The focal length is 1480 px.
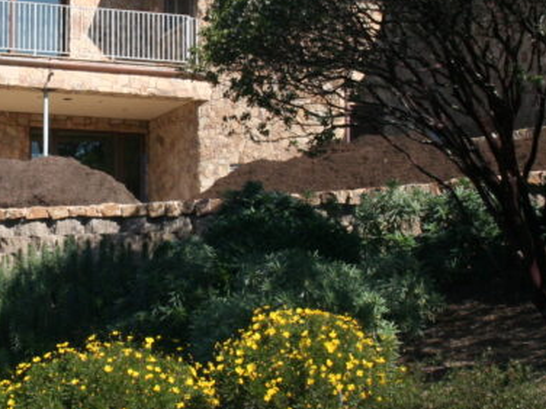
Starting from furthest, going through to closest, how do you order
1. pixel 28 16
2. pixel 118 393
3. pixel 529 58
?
1. pixel 28 16
2. pixel 529 58
3. pixel 118 393

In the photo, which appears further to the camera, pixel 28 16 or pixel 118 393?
pixel 28 16

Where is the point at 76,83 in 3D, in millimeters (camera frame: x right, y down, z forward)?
(-3107, -1921, 23282)

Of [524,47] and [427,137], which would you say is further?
[524,47]

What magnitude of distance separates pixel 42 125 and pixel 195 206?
929cm

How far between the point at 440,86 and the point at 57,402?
4444 millimetres

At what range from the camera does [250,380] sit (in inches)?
442

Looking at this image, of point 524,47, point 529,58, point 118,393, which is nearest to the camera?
point 118,393

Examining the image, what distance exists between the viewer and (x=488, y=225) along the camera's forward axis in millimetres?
14940

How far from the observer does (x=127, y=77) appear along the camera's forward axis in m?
23.7

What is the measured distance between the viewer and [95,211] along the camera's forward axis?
1711cm

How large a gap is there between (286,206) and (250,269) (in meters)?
1.66

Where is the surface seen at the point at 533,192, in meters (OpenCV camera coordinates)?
(2.56, -0.13, 15.08)

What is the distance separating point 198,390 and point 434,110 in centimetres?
335

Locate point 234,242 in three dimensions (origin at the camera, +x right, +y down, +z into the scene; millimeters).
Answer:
(-375, 373, 14445)

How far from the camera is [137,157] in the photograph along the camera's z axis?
2584 centimetres

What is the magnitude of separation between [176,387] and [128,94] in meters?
12.5

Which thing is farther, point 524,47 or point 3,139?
point 3,139

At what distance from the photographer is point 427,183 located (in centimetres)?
1694

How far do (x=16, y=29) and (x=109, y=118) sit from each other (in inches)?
104

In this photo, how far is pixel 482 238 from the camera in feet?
48.2

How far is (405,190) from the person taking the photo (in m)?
15.7

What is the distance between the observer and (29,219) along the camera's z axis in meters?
17.4
